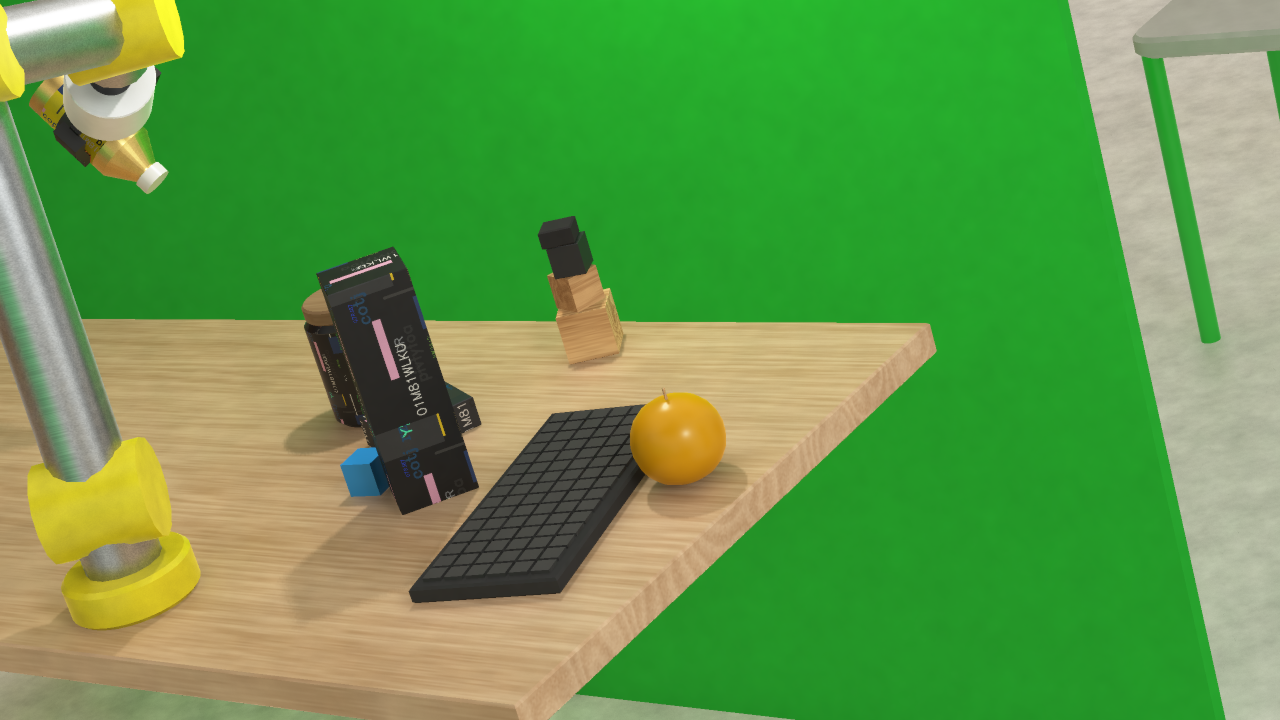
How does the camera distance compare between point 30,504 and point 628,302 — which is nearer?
point 30,504

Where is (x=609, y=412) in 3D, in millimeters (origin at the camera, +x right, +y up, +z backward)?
(-26, -45, -2258)

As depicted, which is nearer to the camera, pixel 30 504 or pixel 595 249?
pixel 30 504

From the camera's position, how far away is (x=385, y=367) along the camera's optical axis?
2.173 m

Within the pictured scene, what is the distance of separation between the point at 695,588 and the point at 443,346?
63.6 cm

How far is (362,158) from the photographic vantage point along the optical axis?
3059 mm

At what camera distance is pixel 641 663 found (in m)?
3.189

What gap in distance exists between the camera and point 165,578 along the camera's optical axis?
85.05 inches

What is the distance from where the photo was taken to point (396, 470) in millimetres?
2202

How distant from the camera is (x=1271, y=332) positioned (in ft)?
12.133

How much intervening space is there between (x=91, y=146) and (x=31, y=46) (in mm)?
377

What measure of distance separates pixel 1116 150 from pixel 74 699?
2.010m

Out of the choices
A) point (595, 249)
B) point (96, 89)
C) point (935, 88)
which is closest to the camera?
point (96, 89)

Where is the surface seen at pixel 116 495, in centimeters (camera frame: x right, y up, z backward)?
(-42.3, -11.0, -213.2)

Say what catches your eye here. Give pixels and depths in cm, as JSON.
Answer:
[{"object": "block", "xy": [577, 290], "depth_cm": 240.6}]

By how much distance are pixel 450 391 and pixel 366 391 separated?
20.2 cm

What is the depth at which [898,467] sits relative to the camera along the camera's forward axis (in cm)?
281.3

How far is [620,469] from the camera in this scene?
84.20 inches
